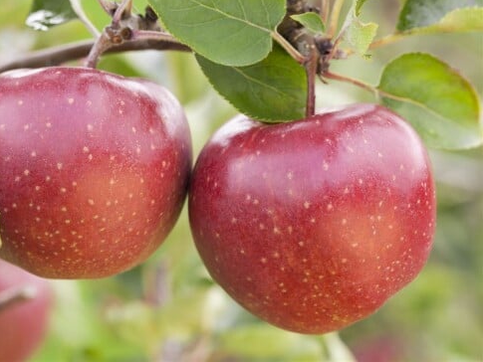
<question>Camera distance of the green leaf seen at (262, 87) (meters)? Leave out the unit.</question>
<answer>0.417</answer>
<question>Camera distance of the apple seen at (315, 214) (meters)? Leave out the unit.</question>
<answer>0.390</answer>
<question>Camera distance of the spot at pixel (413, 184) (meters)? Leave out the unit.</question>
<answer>0.403</answer>
